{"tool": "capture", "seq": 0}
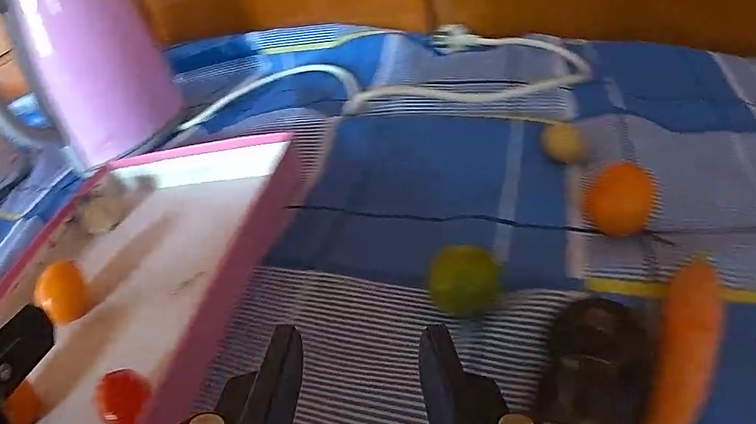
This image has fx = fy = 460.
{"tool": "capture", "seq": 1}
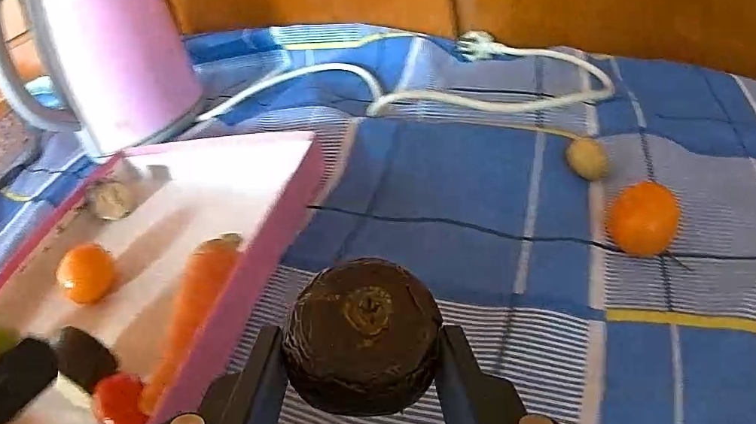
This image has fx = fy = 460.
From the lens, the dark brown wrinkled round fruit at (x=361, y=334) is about 10.7 cm away.
